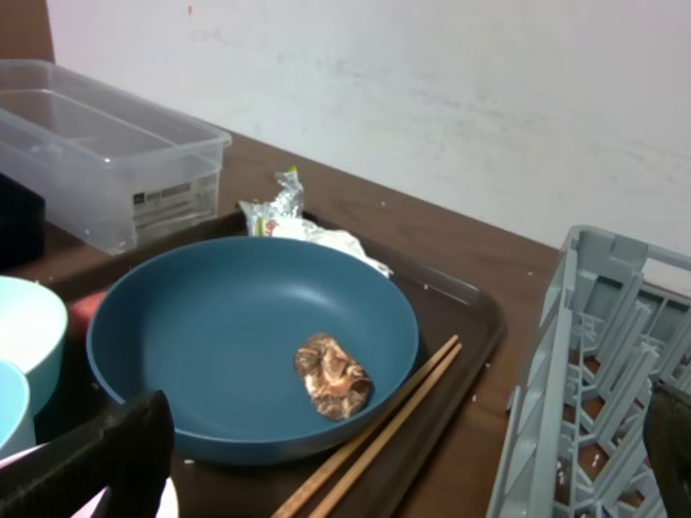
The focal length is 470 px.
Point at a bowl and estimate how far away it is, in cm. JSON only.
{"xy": [205, 321], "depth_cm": 34.7}
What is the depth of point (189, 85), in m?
0.772
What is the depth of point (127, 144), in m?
0.526
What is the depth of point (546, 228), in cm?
60.6
